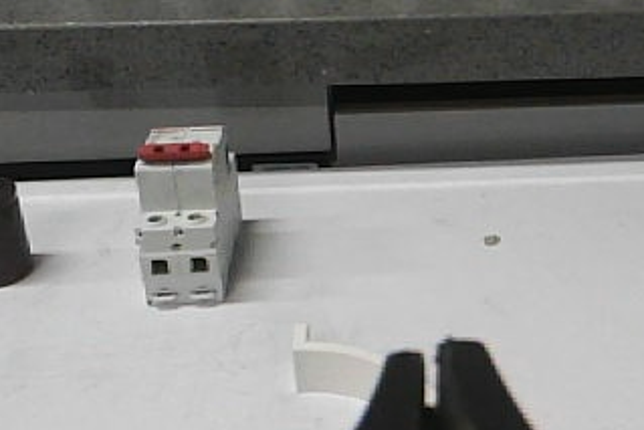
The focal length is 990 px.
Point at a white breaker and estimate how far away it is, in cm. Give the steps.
Position in the image: (186, 176)
Edge pixels: (188, 128), (188, 303)
Span in the image = 303 − 128 = 175 px
Physical span ≈ 8.3 cm
Distance = focal length × physical span ÷ span in the image = 990 × 8.3 ÷ 175 = 47.0 cm
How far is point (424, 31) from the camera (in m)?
0.544
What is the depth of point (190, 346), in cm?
44.0
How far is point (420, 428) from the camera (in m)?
0.092
